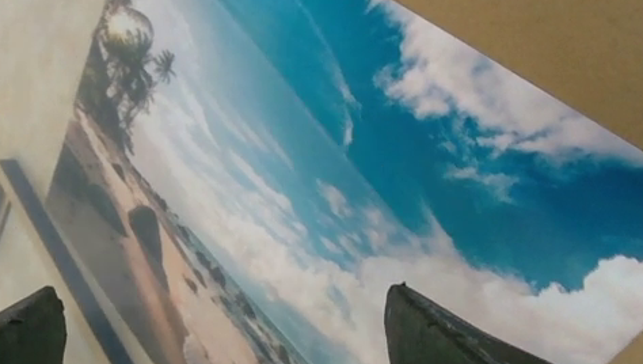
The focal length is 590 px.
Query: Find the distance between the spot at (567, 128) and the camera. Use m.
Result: 0.255 metres
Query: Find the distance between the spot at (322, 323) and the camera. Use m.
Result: 0.331 metres
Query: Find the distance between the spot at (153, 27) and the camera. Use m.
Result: 0.408 metres
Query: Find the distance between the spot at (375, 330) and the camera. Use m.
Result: 0.311 metres
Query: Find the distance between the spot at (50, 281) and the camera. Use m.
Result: 0.526 metres
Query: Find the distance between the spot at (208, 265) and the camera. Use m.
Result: 0.385 metres
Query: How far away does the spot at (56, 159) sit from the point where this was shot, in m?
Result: 0.504 metres
